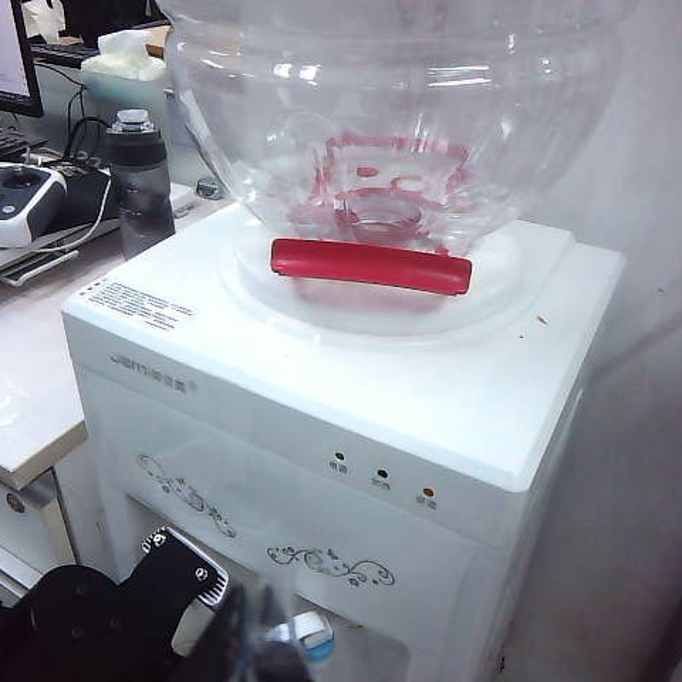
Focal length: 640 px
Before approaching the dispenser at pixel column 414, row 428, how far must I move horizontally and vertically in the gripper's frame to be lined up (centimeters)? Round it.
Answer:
6 right, 12 down
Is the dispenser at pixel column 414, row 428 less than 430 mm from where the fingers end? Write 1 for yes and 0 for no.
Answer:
1
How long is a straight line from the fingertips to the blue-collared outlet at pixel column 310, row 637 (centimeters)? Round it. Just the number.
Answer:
35
